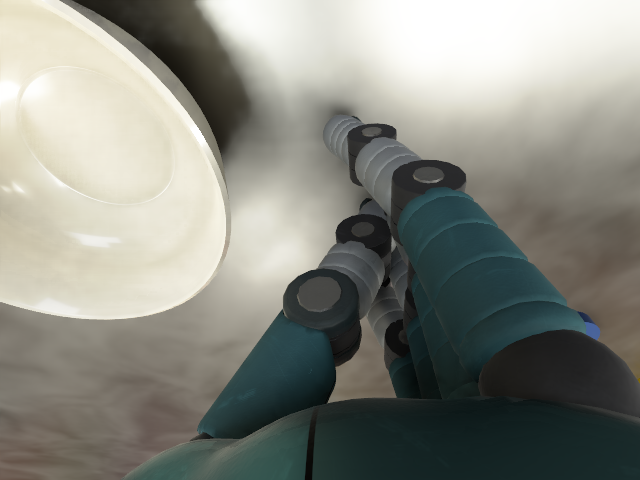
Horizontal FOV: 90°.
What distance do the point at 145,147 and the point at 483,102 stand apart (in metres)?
0.138

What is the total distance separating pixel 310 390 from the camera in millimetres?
78

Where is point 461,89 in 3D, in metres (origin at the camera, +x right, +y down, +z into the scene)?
(0.056, -0.059, 0.127)

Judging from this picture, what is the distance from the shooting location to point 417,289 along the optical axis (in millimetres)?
88

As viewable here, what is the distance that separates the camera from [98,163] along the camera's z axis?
0.133 m

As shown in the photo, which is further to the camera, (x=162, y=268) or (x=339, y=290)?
(x=162, y=268)

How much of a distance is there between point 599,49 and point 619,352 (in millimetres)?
256

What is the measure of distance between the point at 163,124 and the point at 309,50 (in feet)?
0.203

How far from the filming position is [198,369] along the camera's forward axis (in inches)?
9.93

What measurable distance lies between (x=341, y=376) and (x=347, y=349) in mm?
188

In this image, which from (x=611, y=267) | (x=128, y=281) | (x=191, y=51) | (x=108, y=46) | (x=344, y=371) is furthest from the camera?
(x=344, y=371)

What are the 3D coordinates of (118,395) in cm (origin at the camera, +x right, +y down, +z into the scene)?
(-17.2, 13.2, 27.4)

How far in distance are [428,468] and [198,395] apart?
11.75 inches

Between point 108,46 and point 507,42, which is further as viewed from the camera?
point 507,42

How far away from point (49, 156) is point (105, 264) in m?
0.049

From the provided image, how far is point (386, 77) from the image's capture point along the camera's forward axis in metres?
0.123

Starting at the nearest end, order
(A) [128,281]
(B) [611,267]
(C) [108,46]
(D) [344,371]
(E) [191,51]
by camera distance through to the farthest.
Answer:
(C) [108,46] < (E) [191,51] < (A) [128,281] < (B) [611,267] < (D) [344,371]

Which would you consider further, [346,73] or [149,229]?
[149,229]

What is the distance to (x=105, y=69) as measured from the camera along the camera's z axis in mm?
110

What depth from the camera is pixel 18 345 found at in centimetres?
22.3

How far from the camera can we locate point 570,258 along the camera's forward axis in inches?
7.47

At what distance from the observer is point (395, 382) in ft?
0.379

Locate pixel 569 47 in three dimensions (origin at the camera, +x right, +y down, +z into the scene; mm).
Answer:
(92, -71, 119)
